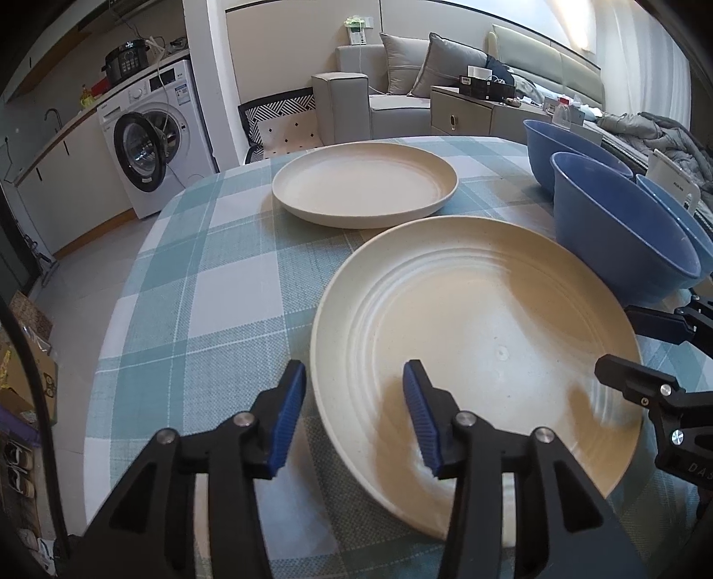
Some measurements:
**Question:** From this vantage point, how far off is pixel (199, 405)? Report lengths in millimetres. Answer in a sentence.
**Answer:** Its depth is about 137 millimetres.

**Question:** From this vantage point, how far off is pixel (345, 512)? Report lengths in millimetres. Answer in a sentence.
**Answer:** Its depth is about 99 millimetres.

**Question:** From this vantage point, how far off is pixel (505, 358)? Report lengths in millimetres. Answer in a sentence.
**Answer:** Its depth is about 136 millimetres.

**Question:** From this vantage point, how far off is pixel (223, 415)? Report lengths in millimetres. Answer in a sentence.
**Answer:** Its depth is about 133 millimetres.

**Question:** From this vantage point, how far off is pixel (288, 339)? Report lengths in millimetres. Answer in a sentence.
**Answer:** Its depth is about 167 millimetres.

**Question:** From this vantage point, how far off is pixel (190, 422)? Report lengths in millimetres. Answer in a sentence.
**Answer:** Its depth is about 129 millimetres.

